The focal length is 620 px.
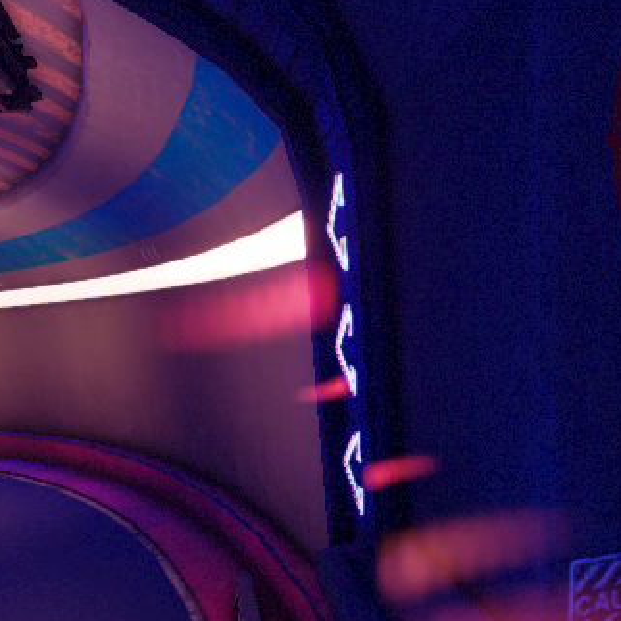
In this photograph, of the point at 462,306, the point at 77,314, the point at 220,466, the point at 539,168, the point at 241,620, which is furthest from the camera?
the point at 77,314

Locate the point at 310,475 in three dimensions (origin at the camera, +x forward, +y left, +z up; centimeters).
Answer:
(1218, -1, -341)

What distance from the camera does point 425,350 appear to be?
16.2 ft

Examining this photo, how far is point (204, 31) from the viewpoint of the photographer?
299 inches

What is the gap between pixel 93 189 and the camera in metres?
19.4

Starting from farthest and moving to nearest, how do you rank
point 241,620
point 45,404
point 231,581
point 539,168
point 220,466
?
point 45,404, point 220,466, point 231,581, point 241,620, point 539,168

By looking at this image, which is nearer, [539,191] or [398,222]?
[539,191]

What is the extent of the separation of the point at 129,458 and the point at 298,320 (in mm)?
15516

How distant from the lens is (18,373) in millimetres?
32078

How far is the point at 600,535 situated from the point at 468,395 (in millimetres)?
1274

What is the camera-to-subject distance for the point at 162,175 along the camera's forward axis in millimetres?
16012

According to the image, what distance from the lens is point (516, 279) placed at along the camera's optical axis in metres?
3.51

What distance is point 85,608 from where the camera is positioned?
568 inches

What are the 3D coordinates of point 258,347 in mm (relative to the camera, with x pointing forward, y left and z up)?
(15103, 1213, -989)

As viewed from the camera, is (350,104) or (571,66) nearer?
(571,66)

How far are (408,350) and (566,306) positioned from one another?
2.18 meters

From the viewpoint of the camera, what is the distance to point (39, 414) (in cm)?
3129

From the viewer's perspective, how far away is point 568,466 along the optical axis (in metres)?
3.27

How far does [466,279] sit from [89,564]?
55.2 feet

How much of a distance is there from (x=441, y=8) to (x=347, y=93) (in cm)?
158

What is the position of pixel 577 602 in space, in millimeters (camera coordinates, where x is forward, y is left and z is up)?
(3284, -1584, -1723)

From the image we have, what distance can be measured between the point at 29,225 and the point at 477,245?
24564 millimetres

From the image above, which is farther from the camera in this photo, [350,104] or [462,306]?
[350,104]
